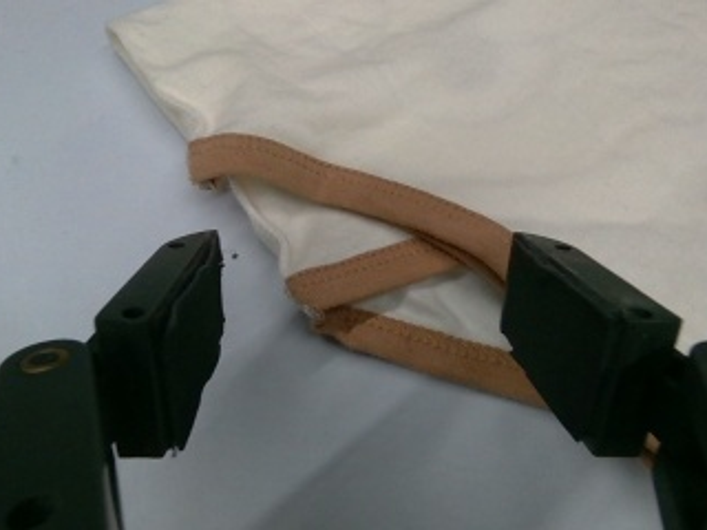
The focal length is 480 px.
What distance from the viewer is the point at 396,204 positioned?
0.419 ft

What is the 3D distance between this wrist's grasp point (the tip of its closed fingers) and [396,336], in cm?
1.2

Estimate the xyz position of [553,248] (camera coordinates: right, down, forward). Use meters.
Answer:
(0.037, -0.003, 0.090)

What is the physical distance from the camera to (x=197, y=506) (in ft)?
0.326

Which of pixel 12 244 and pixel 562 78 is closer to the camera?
pixel 12 244

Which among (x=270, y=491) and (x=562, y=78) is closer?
(x=270, y=491)

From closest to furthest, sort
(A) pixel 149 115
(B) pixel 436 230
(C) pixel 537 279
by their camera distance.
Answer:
(C) pixel 537 279, (B) pixel 436 230, (A) pixel 149 115

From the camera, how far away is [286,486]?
102mm

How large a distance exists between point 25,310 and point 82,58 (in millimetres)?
89

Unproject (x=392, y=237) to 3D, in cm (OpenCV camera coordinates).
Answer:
(1.0, -0.7, 12.7)

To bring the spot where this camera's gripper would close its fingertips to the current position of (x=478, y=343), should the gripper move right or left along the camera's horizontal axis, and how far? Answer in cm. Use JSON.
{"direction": "right", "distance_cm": 2.4}

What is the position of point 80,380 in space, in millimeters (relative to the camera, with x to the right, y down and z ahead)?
(-35, 15, 60)

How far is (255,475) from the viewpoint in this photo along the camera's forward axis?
103 mm

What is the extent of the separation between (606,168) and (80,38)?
0.570 feet

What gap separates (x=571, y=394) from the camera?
0.253ft

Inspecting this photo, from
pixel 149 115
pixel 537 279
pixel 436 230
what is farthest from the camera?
pixel 149 115

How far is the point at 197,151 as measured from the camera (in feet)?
0.409

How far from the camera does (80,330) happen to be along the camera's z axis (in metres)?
0.115

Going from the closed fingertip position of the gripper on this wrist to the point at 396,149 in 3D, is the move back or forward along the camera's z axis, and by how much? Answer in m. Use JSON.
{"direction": "forward", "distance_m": 0.028}

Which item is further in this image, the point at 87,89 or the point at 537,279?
the point at 87,89

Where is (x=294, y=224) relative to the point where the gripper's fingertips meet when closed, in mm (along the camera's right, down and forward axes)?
(-21, -18, 16)

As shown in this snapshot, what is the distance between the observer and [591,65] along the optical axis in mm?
153

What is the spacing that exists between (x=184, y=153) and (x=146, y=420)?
94 mm

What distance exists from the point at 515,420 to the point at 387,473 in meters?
0.031

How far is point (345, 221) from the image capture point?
130mm

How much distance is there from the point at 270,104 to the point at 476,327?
3.53 inches

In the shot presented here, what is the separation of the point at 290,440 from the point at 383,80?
4.33 inches
